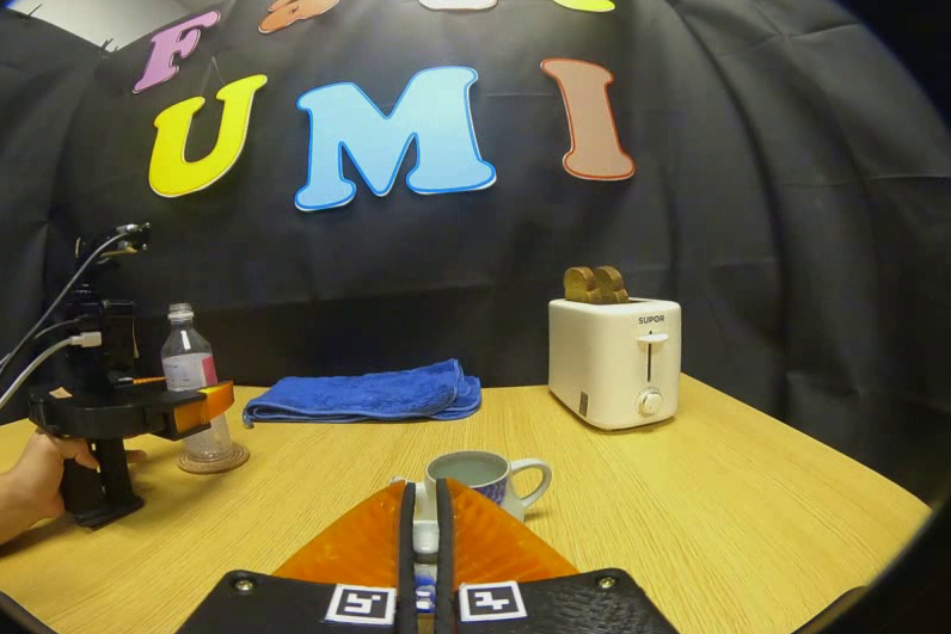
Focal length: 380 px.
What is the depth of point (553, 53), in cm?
55.5
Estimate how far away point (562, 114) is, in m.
0.569
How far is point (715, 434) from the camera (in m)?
0.323
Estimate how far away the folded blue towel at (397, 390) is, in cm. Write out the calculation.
Actual size ≈ 34.6 cm
Edge pixels: (256, 396), (481, 388)
Size in pixels = √((481 − 256)² + (396 − 388)²) = 225 px
Distance from the camera = focal length × actual size / size in pixels = 380 × 34.6 / 225 = 58.4 cm
